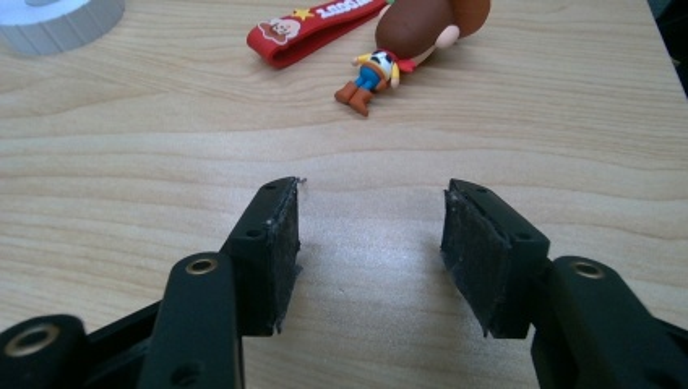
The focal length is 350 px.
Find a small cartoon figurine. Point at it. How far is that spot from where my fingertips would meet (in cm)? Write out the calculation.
Where the fingertips would meet: at (371, 214), depth ≈ 11.2 cm
Small cartoon figurine: at (378, 70), depth ≈ 13.7 cm
Forward = object depth - fingertip depth = 13.7 - 11.2 = 2.5 cm
Right of the fingertips ≈ 0.5 cm
Down from the fingertips ≈ -5.5 cm
Total distance = sqrt(forward^2 + right^2 + down^2) = sqrt(2.5^2 + 0.5^2 + (-5.5)^2) = 6.1 cm
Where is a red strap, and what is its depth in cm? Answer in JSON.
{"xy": [288, 36], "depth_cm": 14.9}
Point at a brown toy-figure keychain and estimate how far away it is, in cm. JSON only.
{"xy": [421, 25], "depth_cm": 13.6}
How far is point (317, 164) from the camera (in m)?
0.131
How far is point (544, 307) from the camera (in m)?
0.066
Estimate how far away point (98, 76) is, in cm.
15.8
